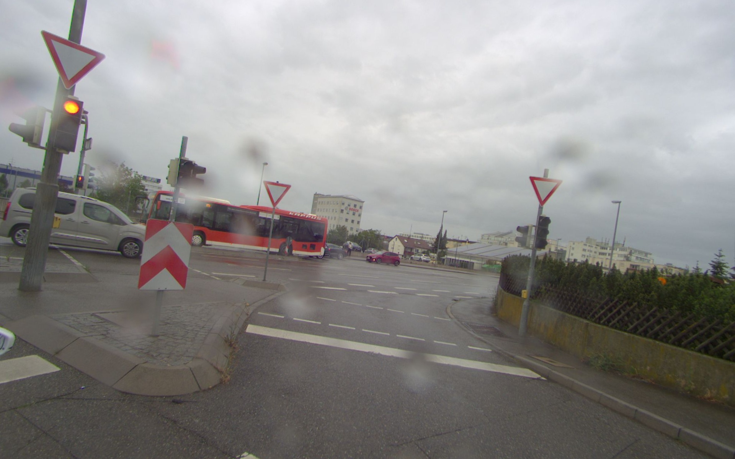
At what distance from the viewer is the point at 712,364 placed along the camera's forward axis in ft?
19.0

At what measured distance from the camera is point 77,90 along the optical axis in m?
6.18

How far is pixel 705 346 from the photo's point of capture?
595 cm

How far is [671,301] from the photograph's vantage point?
6.91 m

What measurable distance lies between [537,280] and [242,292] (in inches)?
318

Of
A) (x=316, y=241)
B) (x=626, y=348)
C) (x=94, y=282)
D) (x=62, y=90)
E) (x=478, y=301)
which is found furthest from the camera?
(x=316, y=241)

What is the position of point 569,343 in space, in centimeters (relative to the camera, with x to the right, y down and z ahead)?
(448, 223, 845)

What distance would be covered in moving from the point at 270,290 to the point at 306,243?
1713cm

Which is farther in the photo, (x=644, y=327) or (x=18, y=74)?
(x=644, y=327)

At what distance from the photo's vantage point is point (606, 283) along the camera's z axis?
8.28 meters

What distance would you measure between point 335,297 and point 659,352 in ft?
26.3

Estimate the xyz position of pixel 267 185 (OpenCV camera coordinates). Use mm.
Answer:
(-3024, -1543, 11201)

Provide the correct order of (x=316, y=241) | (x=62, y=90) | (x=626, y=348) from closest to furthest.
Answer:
(x=62, y=90) < (x=626, y=348) < (x=316, y=241)

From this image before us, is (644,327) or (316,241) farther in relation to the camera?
(316,241)

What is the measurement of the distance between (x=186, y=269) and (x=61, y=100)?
4120mm

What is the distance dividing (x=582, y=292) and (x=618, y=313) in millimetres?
1208

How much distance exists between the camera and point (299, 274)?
57.6ft

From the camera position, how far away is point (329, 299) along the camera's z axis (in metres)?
10.9

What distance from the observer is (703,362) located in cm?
591

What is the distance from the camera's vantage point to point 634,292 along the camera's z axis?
7179mm

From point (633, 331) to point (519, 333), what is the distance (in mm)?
3315

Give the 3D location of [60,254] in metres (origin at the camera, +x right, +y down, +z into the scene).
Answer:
(-9.39, 0.44, 11.50)

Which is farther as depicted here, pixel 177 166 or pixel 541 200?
pixel 541 200
